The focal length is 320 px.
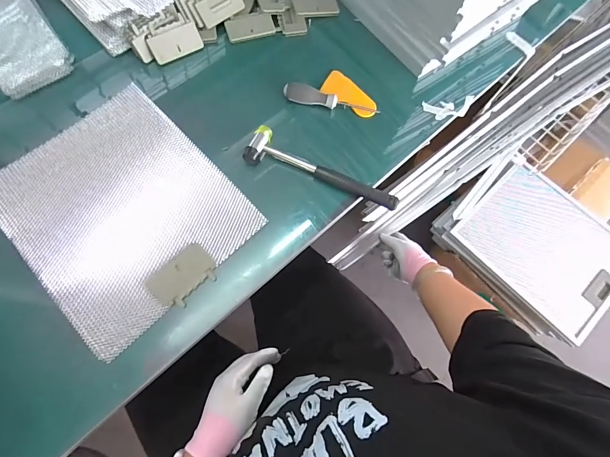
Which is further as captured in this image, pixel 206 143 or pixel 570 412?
pixel 206 143

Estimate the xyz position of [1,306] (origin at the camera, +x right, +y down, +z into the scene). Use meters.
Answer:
(-0.512, 0.132, 0.543)

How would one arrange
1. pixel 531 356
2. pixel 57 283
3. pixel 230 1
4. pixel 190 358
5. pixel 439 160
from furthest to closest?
pixel 439 160, pixel 190 358, pixel 230 1, pixel 57 283, pixel 531 356

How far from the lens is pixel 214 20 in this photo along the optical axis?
0.57 meters

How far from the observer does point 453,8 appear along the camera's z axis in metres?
0.46

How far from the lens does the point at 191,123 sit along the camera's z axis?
105.6cm

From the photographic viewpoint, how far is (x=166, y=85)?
47.57 inches

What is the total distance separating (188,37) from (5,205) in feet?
1.26

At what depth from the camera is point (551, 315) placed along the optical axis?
0.68 m

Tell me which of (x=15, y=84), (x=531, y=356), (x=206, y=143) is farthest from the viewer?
(x=206, y=143)

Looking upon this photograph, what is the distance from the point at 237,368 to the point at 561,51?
1.04 m

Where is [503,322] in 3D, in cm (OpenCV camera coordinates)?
(24.4, 11.6, 39.6)

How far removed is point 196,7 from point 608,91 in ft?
3.24

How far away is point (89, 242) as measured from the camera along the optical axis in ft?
1.45

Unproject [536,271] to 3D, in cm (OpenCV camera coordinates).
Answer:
(51.3, 9.6, 71.1)

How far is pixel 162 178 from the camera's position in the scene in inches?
19.29

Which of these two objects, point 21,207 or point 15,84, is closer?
point 21,207

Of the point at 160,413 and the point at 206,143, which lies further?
the point at 206,143

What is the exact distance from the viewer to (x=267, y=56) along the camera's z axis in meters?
0.89

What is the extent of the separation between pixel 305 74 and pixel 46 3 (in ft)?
1.85

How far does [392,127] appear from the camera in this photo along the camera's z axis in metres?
0.70

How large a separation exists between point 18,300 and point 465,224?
912mm

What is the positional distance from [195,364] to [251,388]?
290mm
